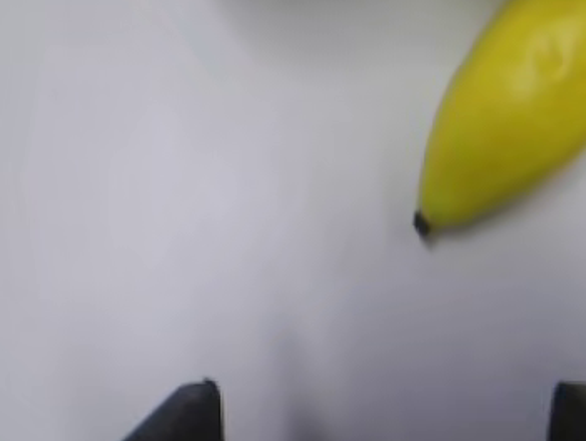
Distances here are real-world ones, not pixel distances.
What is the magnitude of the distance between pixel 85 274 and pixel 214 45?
0.058 metres

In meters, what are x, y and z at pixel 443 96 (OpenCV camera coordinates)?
(0.031, -0.026, 0.167)

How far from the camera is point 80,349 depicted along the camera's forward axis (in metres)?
0.185

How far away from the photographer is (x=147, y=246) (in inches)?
7.30

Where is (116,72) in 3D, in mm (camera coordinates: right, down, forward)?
(-40, -33, 190)

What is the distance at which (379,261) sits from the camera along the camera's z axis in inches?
7.03

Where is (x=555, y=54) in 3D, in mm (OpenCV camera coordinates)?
(49, -31, 151)

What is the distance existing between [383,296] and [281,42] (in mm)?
62

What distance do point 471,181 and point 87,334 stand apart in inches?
3.54

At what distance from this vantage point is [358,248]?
179mm

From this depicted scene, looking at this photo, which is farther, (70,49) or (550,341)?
(70,49)

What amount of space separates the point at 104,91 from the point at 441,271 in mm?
86

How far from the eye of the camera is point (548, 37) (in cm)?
15.1

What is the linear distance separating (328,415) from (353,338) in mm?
17

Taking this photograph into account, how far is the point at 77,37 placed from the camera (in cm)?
19.3

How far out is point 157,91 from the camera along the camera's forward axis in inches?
7.43

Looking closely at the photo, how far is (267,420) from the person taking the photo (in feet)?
0.585

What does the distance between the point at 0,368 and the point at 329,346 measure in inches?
2.83

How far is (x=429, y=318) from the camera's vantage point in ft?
0.577
